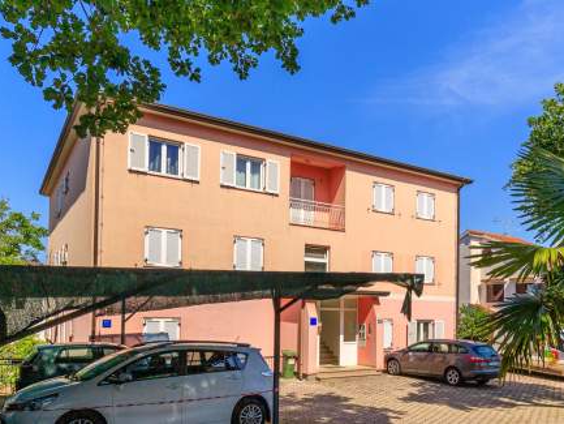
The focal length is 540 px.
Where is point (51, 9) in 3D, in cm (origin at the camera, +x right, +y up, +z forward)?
(-302, 264, 710)

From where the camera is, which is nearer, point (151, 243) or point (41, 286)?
point (41, 286)

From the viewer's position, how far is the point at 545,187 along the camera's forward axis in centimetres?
672

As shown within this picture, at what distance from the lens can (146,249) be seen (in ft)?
53.5

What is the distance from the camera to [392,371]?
20109 mm

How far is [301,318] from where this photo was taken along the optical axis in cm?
1852

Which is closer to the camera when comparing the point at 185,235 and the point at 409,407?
the point at 409,407

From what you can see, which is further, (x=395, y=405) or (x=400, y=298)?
(x=400, y=298)

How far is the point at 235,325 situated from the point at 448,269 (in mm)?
11265

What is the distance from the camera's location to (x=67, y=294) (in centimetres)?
765

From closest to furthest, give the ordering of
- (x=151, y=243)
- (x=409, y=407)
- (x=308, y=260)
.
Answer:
(x=409, y=407) < (x=151, y=243) < (x=308, y=260)

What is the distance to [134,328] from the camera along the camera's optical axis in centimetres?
1591

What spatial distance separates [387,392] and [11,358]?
36.1 feet

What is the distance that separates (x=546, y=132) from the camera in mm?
16370

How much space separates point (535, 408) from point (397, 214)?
401 inches

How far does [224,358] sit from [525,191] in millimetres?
6078

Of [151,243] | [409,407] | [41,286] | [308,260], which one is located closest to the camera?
[41,286]

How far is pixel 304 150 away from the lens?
20.1 m

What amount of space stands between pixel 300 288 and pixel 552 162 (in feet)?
15.5

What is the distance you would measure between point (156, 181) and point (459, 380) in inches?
466

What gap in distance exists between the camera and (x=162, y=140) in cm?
1688

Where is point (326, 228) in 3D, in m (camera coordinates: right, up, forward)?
(1.70, -0.65, 20.44)

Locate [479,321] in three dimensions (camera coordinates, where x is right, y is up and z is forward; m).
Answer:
(2.40, -1.33, 6.42)
